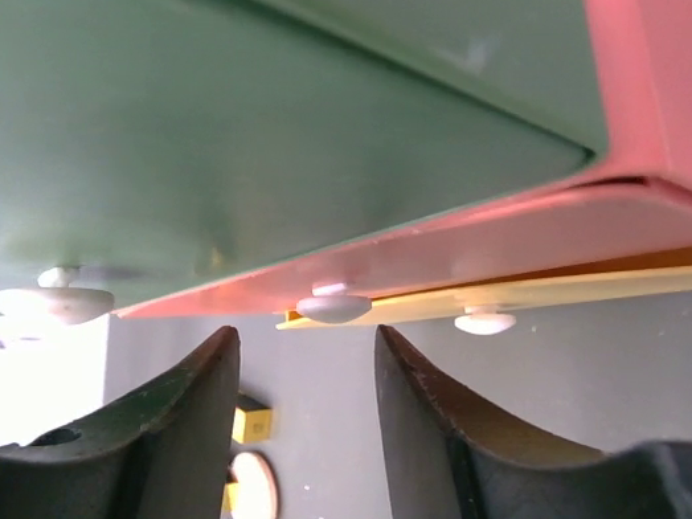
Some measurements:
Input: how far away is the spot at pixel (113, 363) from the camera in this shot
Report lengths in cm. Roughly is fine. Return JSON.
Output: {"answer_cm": 64}
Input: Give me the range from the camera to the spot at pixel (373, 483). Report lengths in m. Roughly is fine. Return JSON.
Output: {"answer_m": 0.29}
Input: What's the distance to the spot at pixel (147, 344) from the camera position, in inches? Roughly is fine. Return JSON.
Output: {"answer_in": 22}
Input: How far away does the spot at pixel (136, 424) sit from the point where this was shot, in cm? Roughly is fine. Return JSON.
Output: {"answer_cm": 8}
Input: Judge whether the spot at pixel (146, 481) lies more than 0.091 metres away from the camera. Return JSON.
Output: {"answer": false}
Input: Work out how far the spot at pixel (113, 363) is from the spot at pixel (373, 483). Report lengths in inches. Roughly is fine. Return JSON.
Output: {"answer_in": 19}
